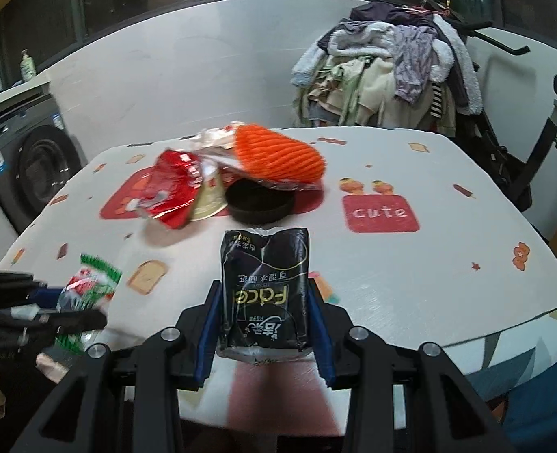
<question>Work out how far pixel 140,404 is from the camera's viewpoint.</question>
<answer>Around 4 centimeters</answer>
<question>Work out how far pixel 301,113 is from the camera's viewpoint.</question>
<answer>Around 108 centimeters</answer>
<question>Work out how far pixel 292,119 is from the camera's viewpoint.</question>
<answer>Around 118 centimeters</answer>
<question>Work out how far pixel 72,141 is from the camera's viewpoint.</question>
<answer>Around 100 centimeters</answer>
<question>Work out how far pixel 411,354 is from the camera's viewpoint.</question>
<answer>Around 7 centimeters</answer>
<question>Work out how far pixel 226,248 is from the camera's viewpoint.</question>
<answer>Around 12 centimeters</answer>
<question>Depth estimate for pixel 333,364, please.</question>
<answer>Around 7 centimeters</answer>
